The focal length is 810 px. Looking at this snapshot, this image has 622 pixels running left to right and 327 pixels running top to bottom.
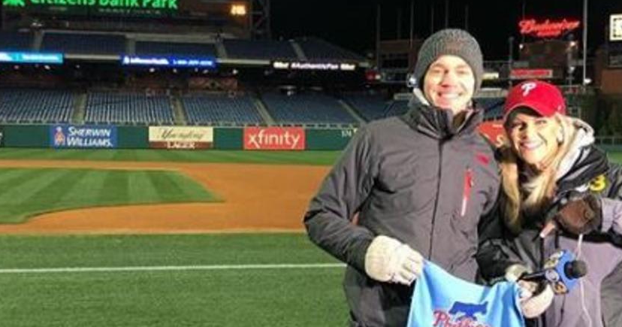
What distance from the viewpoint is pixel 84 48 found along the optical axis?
186 feet

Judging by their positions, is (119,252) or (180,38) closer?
(119,252)

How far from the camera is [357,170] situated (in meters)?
2.86

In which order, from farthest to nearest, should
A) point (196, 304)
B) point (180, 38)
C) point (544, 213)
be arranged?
point (180, 38)
point (196, 304)
point (544, 213)

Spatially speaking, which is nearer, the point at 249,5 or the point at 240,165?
the point at 240,165

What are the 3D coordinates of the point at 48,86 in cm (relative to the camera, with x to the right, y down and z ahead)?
(-1920, -561, 5933)

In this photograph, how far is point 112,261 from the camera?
943cm

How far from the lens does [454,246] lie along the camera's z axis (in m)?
2.87

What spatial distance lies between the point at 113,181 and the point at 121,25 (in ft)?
130

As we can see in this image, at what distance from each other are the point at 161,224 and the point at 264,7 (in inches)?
1959

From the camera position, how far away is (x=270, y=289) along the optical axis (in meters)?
7.83

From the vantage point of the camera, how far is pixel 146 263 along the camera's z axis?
935cm

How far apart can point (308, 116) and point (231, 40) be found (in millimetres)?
8716

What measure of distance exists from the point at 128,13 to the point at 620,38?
4073 centimetres

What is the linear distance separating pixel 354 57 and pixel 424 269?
204 feet

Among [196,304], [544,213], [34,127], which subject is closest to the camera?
[544,213]

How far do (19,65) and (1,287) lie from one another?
5393cm

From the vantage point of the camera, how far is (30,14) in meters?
57.6

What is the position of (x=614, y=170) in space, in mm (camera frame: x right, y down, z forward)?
(1071, 24, 2833)

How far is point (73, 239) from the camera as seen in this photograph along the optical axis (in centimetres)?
1130

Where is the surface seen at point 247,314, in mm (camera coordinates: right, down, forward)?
(-529, 1258, 6771)

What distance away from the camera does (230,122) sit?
53.8 metres

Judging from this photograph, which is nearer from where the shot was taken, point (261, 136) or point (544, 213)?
point (544, 213)
